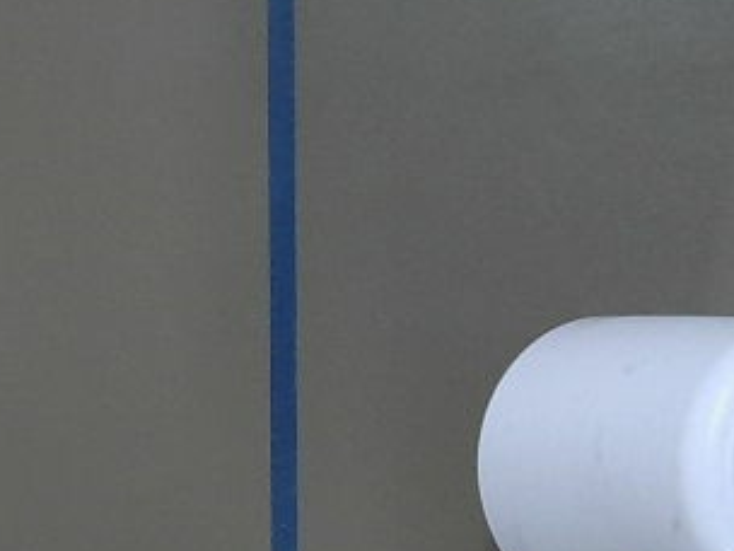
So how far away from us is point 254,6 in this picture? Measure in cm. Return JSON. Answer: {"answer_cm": 39.8}
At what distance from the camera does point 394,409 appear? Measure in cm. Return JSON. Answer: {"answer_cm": 37.9}
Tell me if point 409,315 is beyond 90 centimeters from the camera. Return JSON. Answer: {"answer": false}
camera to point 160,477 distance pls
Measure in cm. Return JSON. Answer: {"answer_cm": 39.9}
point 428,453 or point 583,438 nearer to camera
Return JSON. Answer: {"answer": "point 583,438"}
